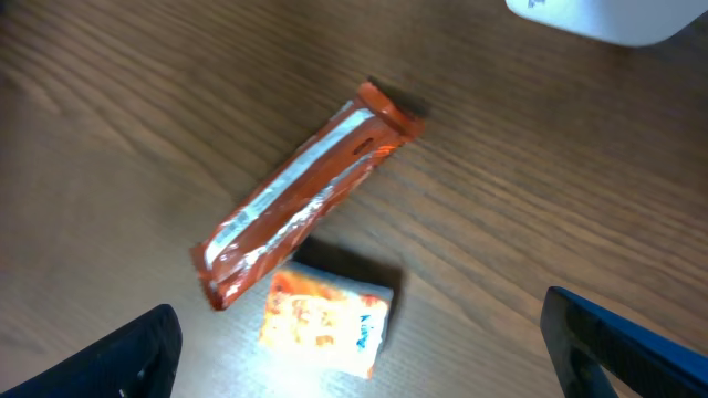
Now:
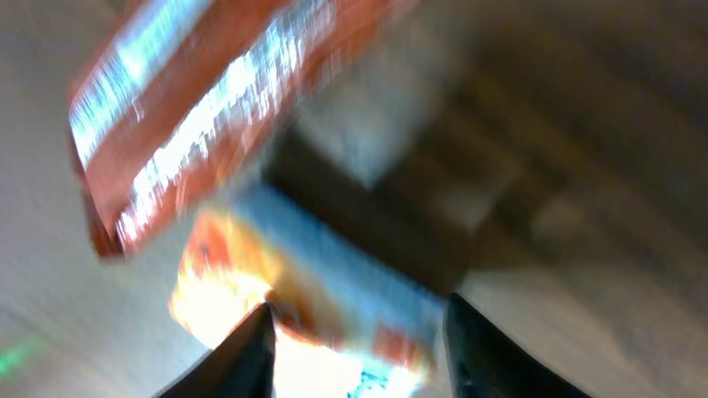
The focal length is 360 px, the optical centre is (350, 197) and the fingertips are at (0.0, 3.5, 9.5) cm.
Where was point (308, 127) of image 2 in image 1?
[317, 234]
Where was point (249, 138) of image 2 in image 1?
[296, 240]
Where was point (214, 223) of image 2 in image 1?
[281, 278]
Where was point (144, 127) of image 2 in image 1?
[251, 240]
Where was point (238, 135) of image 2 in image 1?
[292, 239]
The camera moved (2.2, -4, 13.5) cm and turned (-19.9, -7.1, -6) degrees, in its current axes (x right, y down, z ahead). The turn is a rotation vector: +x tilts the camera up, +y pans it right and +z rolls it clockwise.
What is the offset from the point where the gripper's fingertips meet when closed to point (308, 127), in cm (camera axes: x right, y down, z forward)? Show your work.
Same point in image 1: (317, 234)
Lens distortion: small
With the camera's turn undone = (317, 234) rotated by (19.9, 7.1, 6) degrees = (365, 106)
Disparity in x = 365 - 308 = 57 px
Pixels from centre = 365 - 350 = 15 px
Depth = (focal length * move right - pixels from centre * move ahead) / disparity = (360 * 2.2 - 15 * 13.5) / 57 = (792 - 202.5) / 57 = 589.5 / 57 = 10.3 cm
Right of the camera = (x - centre x) * depth / focal length = (308 - 350) * 10.3 / 360 = -1.2 cm
Down from the camera = (y - centre y) * depth / focal length = (127 - 197) * 10.3 / 360 = -2.0 cm
Offset = (right, down, depth) - fingertips = (-1.2, -2.0, 10.3) - (0.0, 3.5, 9.5) = (-1.2, -5.5, 0.8) cm
Would the fingertips close on that exact spot? no
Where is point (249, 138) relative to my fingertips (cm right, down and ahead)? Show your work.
Same point in image 1: (296, 240)
Lens distortion: small
With the camera's turn undone = (296, 240) rotated by (19.9, 7.1, 6) degrees = (343, 110)
Disparity in x = 343 - 249 = 94 px
Pixels from centre = 343 - 350 = -7 px
Depth = (focal length * move right - pixels from centre * move ahead) / disparity = (360 * 2.2 - (-7) * 13.5) / 94 = (792 - (-94.5)) / 94 = 886.5 / 94 = 9.4 cm
Right of the camera = (x - centre x) * depth / focal length = (249 - 350) * 9.4 / 360 = -2.6 cm
Down from the camera = (y - centre y) * depth / focal length = (138 - 197) * 9.4 / 360 = -1.5 cm
Offset = (right, down, depth) - fingertips = (-2.6, -1.5, 9.4) - (0.0, 3.5, 9.5) = (-2.6, -5.0, -0.1) cm
Would the fingertips close on that exact spot? no
